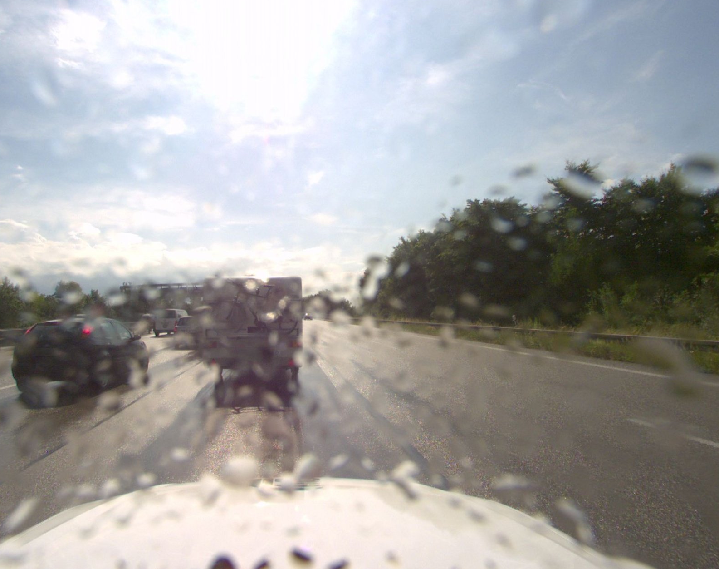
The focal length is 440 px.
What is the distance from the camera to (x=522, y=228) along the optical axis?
3047 cm

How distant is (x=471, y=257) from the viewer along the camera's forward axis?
32192mm

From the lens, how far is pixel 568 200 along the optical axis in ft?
89.5

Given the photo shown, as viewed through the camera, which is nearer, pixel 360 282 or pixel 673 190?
pixel 673 190

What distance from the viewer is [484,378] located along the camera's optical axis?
34.1 ft

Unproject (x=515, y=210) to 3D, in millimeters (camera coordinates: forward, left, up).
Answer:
(30171, -9332, 4476)

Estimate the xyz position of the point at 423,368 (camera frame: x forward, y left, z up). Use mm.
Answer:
(12189, -1596, -2247)

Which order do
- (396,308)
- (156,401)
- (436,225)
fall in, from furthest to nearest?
(396,308) → (436,225) → (156,401)

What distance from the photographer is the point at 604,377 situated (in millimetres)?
10982

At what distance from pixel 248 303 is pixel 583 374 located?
7868 millimetres

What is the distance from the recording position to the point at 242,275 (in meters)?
9.38

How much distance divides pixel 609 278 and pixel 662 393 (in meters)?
16.8

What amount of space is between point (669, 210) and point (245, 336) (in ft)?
86.6

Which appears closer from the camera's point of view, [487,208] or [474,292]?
[487,208]

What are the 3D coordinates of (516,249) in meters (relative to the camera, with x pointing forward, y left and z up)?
(29.24, -9.15, 2.00)

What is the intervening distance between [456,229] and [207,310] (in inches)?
1147

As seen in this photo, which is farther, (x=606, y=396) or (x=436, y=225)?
(x=436, y=225)

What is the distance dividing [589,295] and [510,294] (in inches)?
222

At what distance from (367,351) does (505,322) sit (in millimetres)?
12535

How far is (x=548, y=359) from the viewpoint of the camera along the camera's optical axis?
14.8m

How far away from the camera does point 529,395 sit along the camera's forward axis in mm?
8536

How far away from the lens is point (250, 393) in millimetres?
8372

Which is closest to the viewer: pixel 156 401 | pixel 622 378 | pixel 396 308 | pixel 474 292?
pixel 156 401
